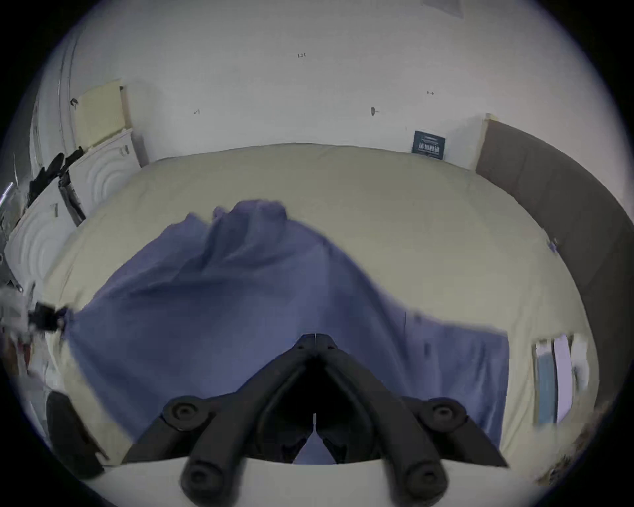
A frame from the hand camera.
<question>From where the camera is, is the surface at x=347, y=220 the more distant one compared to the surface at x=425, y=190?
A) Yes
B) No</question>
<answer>B) No</answer>
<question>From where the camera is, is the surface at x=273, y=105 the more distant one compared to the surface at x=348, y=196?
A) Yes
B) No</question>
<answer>A) Yes</answer>
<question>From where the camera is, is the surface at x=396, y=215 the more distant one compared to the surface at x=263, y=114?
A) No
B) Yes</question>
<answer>A) No</answer>
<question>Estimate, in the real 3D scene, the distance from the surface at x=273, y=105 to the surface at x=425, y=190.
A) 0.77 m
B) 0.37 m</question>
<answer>A) 0.77 m</answer>
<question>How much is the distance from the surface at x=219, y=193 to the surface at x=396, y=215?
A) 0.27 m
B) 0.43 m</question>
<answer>B) 0.43 m</answer>
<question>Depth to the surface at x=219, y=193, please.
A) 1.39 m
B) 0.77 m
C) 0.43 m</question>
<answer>C) 0.43 m</answer>
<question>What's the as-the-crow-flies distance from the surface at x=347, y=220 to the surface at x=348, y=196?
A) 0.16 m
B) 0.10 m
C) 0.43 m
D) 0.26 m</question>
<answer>B) 0.10 m</answer>
